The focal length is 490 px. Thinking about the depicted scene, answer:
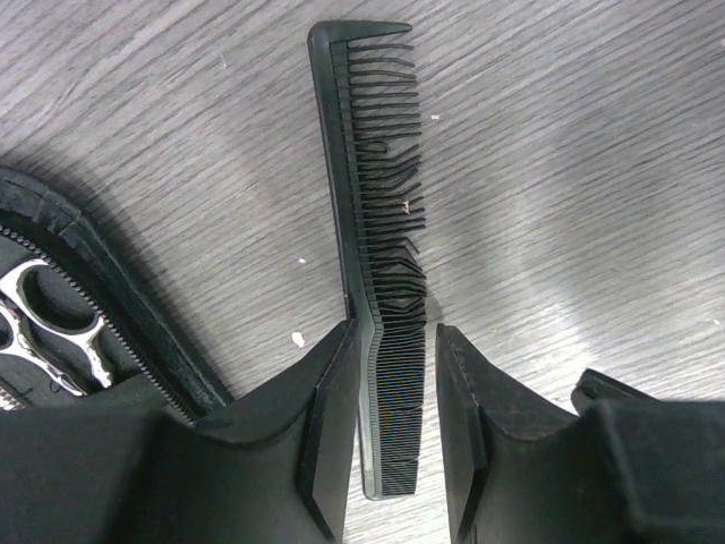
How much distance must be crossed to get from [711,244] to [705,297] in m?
0.019

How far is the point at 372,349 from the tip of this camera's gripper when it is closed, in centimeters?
1.4

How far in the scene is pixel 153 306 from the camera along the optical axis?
150 millimetres

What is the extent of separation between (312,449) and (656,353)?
13.3 cm

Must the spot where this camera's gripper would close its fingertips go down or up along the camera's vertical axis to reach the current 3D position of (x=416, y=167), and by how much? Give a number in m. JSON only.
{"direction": "up", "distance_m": 0.047}

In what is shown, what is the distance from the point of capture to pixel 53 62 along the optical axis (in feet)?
0.410

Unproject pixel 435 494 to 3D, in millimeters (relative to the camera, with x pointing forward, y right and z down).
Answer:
(197, 30, 91)

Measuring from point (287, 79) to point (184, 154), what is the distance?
35 millimetres

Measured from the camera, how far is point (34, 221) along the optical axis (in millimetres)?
133

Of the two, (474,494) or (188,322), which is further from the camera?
(188,322)

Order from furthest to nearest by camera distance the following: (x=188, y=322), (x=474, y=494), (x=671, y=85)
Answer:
(x=188, y=322)
(x=671, y=85)
(x=474, y=494)

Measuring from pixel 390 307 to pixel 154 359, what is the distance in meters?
0.071

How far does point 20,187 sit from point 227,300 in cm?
6.0

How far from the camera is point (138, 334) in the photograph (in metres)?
0.147

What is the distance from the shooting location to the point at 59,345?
0.159 meters

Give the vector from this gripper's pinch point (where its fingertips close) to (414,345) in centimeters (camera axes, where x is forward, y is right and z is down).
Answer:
(1.0, 0.7, 0.5)

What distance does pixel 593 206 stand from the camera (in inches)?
5.15

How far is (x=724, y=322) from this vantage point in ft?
0.478

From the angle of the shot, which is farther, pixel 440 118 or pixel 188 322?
pixel 188 322

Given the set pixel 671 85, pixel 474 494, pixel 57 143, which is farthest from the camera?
pixel 57 143

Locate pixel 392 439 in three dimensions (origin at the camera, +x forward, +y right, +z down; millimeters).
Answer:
(181, 11, 62)

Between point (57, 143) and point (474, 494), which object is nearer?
point (474, 494)

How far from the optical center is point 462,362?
106 millimetres

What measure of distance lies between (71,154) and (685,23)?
0.158 meters

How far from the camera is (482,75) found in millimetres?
117

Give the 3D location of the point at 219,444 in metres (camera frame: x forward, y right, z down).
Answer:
(0.045, -0.013, 0.015)

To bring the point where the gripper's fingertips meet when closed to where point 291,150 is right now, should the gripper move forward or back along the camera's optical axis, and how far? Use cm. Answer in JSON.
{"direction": "back", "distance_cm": 1.8}
